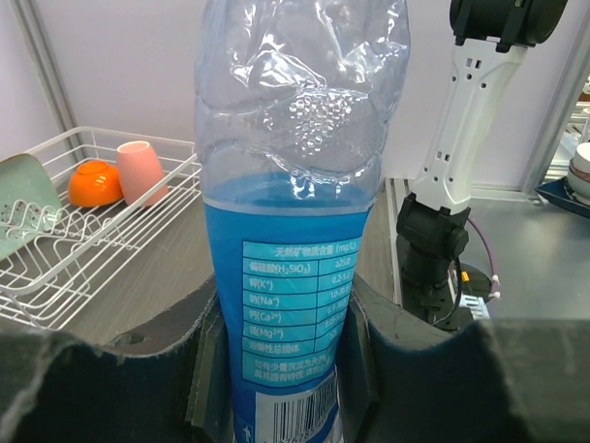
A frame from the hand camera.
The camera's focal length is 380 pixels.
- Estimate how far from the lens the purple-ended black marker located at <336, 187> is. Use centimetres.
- no purple-ended black marker visible
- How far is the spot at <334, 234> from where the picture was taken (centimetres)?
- 8 centimeters
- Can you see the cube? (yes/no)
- no
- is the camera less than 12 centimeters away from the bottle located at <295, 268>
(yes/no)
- yes
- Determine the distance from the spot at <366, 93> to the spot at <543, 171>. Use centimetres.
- 84 centimeters
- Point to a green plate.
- <19, 205>
